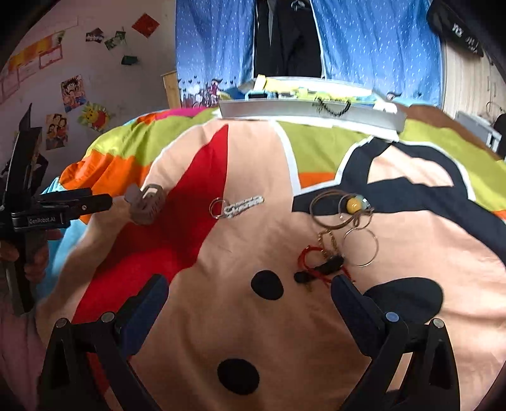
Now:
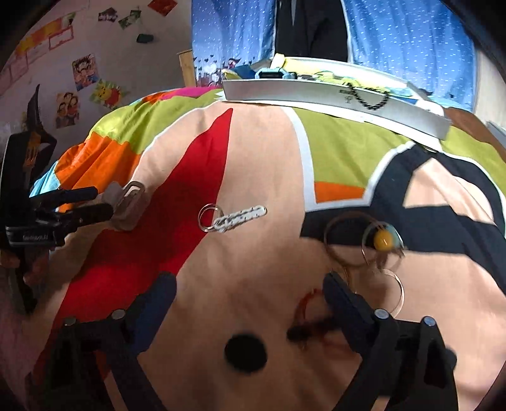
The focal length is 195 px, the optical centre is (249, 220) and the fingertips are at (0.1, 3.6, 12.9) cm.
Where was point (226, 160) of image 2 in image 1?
[227, 165]
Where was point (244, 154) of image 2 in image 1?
[242, 159]
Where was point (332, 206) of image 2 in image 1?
[313, 189]
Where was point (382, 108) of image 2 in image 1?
[345, 114]
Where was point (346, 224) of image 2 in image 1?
[325, 199]
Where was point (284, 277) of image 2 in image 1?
[284, 240]
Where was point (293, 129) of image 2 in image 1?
[278, 137]
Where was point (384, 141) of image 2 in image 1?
[349, 138]
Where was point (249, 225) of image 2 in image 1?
[251, 210]
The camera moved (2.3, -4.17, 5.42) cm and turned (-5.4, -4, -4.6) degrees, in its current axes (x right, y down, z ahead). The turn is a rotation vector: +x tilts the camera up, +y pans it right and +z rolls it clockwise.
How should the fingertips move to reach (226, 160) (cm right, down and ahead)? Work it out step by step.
Match in image 1: (227, 165)
Lens distortion: small
Corrected for the turn = (227, 165) rotated by (5.4, 4, 4.6) degrees = (246, 144)
Shift in x = 246 - 226 = 20 px
Pixels from centre = 246 - 249 = -3 px
Depth = (focal length × move right - pixels from centre × move ahead) / shift = (195 × 2.3 - (-3) × 5.42) / 20 = (448.5 - (-16.26)) / 20 = 464.76 / 20 = 23.2 cm
Right of the camera ≈ -2.9 cm
Down from the camera ≈ -7.3 cm
Offset = (right, down, depth) - fingertips = (-2.9, -7.3, 23.2) - (0.1, 3.6, 12.9) = (-3.0, -10.9, 10.3) cm
Between the fingers? no
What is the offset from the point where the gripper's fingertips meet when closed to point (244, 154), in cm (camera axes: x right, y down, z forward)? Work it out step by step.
Match in image 1: (242, 159)
Lens distortion: small
Corrected for the turn = (242, 159) rotated by (5.4, 4, 4.6) degrees = (261, 138)
Shift in x = 261 - 244 = 17 px
Pixels from centre = 261 - 249 = 12 px
Depth = (focal length × move right - pixels from centre × move ahead) / shift = (195 × 2.3 - 12 × 5.42) / 17 = (448.5 - 65.04) / 17 = 383.46 / 17 = 22.6 cm
Right of the camera ≈ -0.6 cm
Down from the camera ≈ -7.9 cm
Offset = (right, down, depth) - fingertips = (-0.6, -7.9, 22.6) - (0.1, 3.6, 12.9) = (-0.7, -11.5, 9.7) cm
Between the fingers? no
